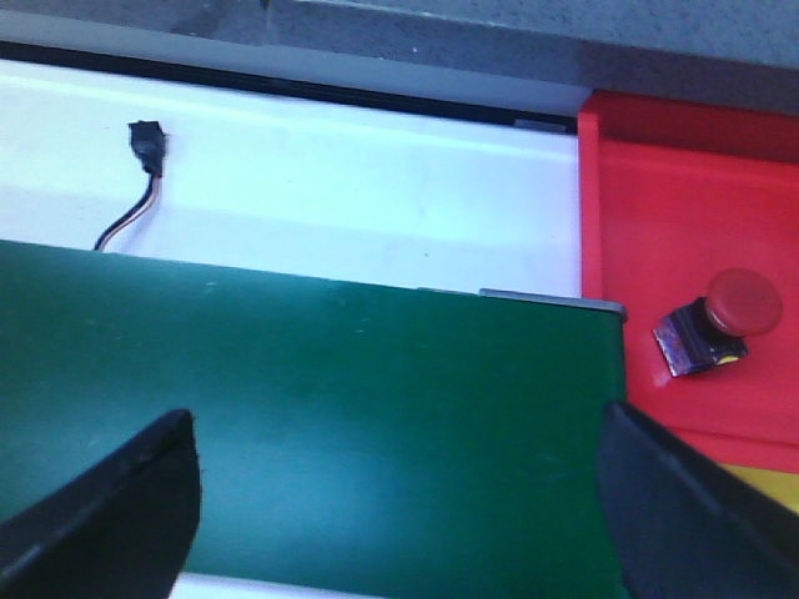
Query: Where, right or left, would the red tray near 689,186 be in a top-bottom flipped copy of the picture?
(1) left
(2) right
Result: 2
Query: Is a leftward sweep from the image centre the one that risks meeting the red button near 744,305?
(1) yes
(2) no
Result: 2
